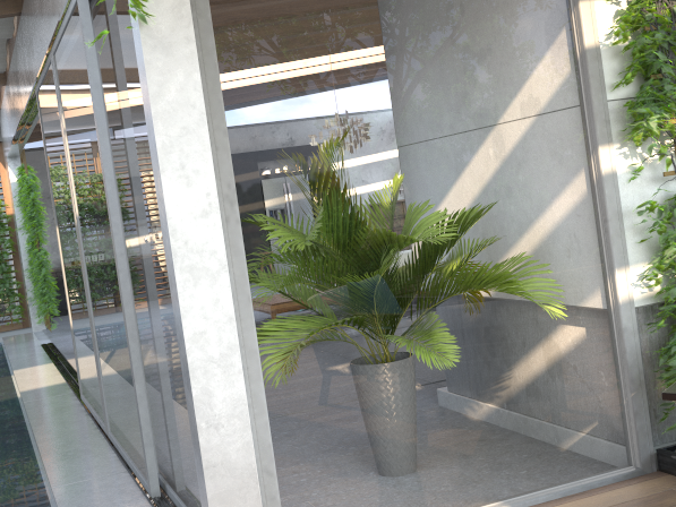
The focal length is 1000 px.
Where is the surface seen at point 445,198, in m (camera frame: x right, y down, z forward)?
(0.45, -0.23, 4.23)

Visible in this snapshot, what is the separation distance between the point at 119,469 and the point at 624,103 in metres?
3.66

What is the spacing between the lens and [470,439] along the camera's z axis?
4279 millimetres

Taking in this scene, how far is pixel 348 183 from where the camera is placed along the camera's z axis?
408 centimetres

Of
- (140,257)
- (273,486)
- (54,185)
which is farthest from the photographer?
(54,185)

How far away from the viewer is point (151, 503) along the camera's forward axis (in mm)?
5283

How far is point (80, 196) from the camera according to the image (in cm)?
654

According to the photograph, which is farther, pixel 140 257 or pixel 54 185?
pixel 54 185

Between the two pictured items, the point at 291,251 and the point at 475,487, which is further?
the point at 475,487

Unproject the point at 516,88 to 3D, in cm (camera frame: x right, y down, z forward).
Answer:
(78, -72, 435)

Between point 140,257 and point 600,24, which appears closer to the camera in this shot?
point 600,24

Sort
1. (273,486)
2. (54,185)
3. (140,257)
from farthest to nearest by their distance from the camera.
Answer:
(54,185), (140,257), (273,486)

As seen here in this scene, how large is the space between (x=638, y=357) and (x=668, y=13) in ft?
5.05

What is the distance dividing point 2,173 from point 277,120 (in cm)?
1352

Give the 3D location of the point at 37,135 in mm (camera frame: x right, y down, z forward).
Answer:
(-5222, -2062, 17430)

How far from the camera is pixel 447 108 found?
4.23m

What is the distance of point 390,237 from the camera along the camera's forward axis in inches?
163

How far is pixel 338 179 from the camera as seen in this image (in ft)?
13.3

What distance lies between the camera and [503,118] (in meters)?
4.32

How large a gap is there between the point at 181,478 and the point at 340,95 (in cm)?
208

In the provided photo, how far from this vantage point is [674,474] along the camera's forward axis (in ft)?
14.6

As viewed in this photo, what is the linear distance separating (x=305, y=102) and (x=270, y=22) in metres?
0.35

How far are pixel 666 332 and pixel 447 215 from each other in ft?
4.15
